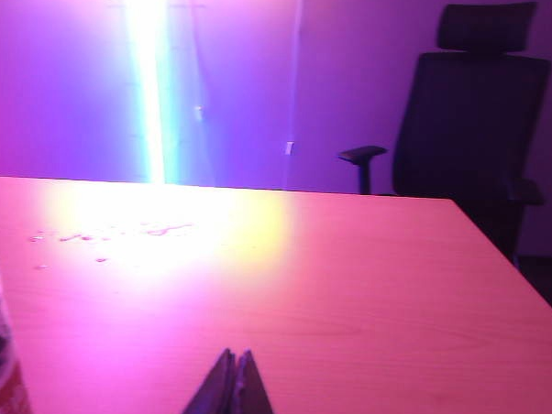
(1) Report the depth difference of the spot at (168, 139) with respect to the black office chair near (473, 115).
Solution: Approximately 51 cm.
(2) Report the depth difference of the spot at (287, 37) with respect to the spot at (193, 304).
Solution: Approximately 125 cm.
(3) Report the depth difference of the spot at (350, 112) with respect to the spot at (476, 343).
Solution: Approximately 136 cm.
